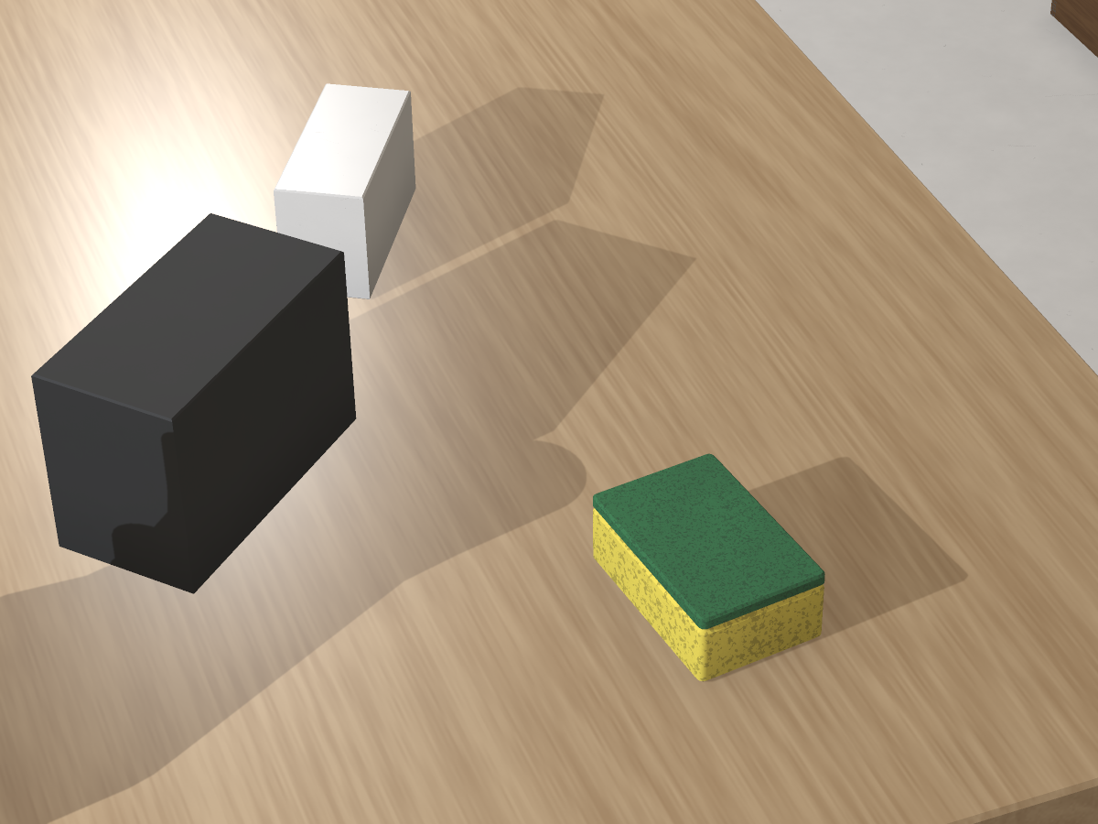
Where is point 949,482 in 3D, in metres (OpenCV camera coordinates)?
(0.171, 0.030, 1.154)

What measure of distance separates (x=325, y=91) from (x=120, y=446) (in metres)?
0.295

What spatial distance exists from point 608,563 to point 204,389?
0.587 ft

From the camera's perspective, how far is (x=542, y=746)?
3.385ft

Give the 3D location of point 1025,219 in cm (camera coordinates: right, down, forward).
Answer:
(45.7, -18.5, 259.3)

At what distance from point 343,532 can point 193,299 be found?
4.56 inches

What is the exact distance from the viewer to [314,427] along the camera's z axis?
1158 mm

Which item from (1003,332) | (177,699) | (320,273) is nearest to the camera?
(177,699)

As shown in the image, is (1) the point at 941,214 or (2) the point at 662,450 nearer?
(2) the point at 662,450

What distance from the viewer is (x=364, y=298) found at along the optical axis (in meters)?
1.265

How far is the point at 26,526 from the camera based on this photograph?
3.737 ft

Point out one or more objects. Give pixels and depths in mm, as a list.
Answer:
- sponge (707,566): 1061 mm

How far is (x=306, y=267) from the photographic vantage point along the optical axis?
1.128m

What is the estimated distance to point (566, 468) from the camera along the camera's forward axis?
45.86 inches

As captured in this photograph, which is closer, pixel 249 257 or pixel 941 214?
pixel 249 257

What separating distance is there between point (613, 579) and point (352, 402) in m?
0.157

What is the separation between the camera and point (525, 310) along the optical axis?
125.7 centimetres

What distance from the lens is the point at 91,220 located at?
1323 mm
